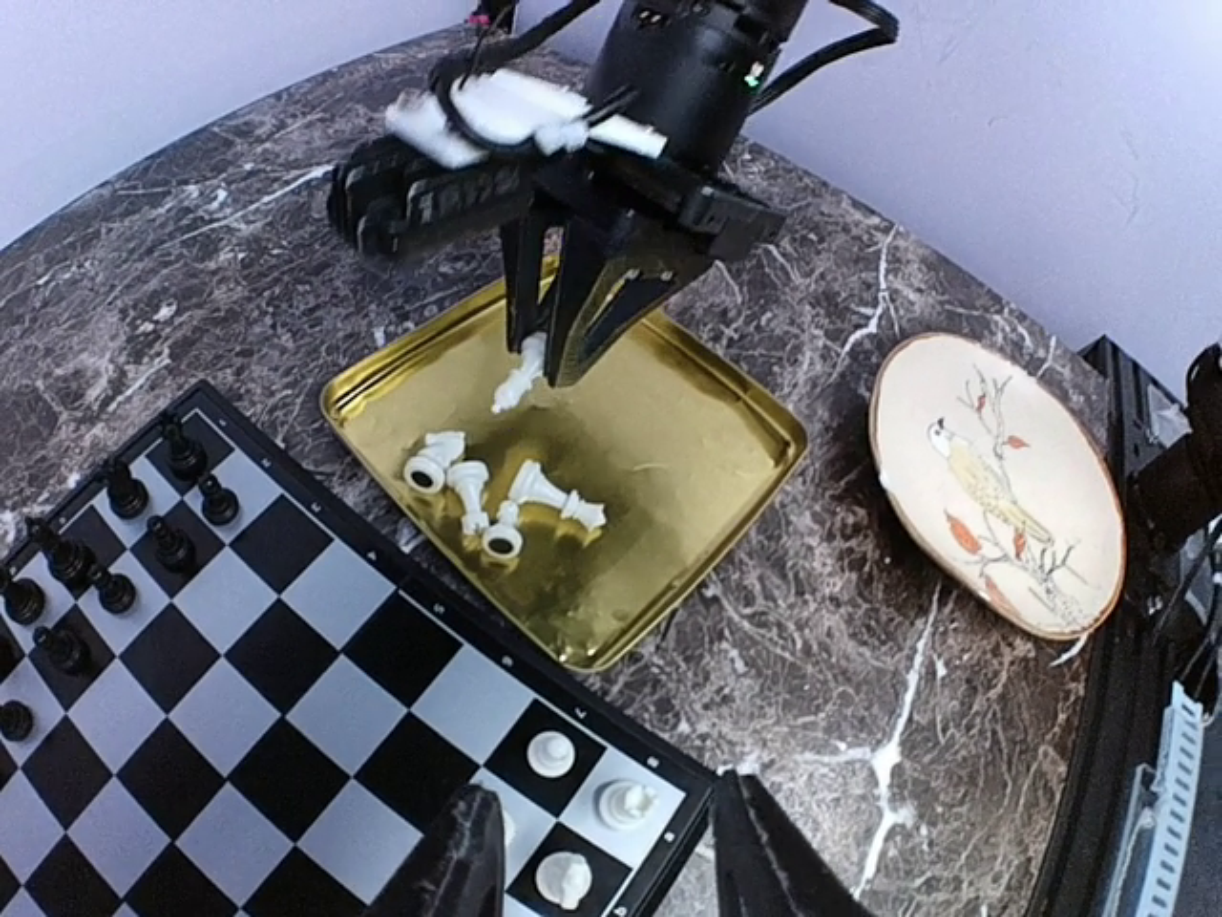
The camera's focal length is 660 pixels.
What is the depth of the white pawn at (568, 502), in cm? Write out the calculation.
Actual size ≈ 4.1 cm
Edge pixels: (516, 477), (605, 521)
Apparent size = √((605 − 516)² + (521 − 477)²) = 99 px
Depth = focal length × actual size ÷ apparent size = 660 × 4.1 ÷ 99 = 27.3 cm
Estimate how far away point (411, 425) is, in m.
0.289
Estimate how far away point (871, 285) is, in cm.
42.7
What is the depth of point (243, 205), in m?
0.355
